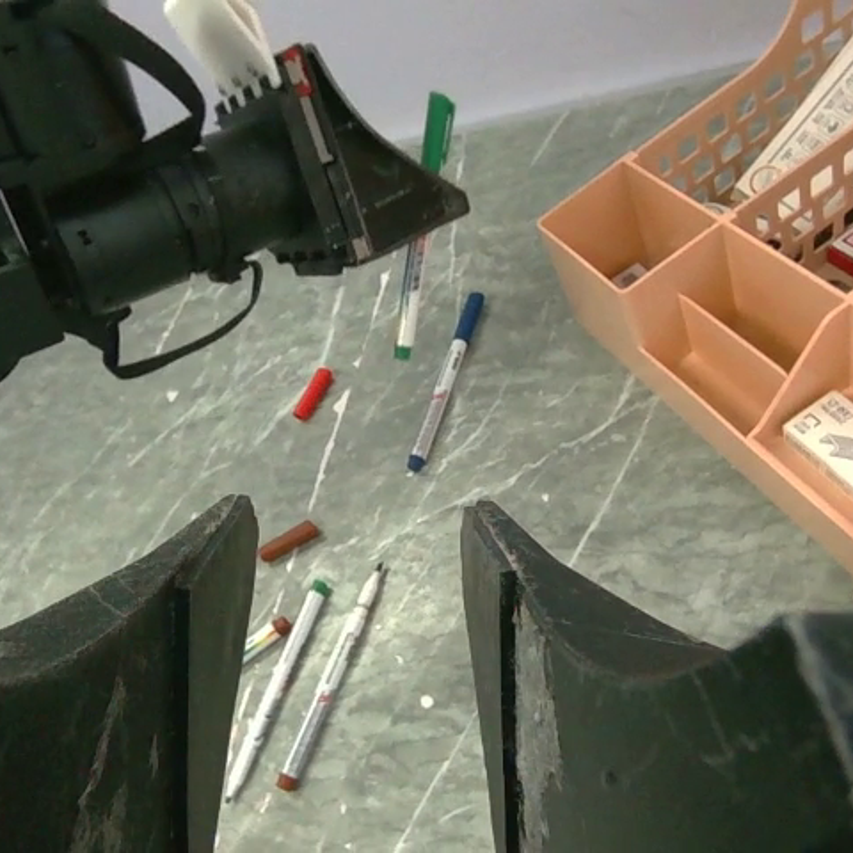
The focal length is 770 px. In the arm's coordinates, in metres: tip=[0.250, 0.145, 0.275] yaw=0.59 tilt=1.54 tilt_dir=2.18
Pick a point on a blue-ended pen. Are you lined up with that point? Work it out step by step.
Blue-ended pen: pixel (477, 297)
Spot straight below the gripper: (638, 802)
Gap right in the image ≈ -0.047 m
Gap up in the image ≈ 0.330 m
Image right, in the arm's axes = (cos(yaw), sin(yaw)) = (cos(0.59), sin(0.59)) = (0.831, 0.556)
Image up, in the arm's axes = (-sin(yaw), cos(yaw)) = (-0.556, 0.831)
Move = gap right · image right + gap up · image up = -0.047 · (0.831, 0.556) + 0.330 · (-0.556, 0.831) = (-0.223, 0.248) m
Goal = tip + move = (0.250, 0.145) + (-0.223, 0.248) = (0.027, 0.393) m
Length of the move = √((-0.223)² + 0.248²) = 0.334 m
Lined up (within 0.02 m)? 0.334 ≥ 0.02, so no
